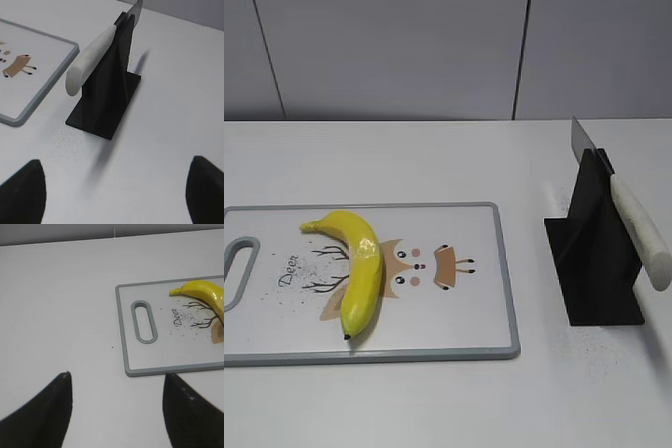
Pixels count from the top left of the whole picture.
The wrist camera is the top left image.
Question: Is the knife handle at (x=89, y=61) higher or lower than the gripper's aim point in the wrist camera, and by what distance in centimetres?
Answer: Up: 1.1 centimeters.

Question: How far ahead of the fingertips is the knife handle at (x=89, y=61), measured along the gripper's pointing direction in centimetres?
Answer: 20.4 centimeters.

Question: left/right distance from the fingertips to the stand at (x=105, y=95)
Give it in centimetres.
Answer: Left: 1.4 centimeters.

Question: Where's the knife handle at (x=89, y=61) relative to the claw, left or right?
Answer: Left.

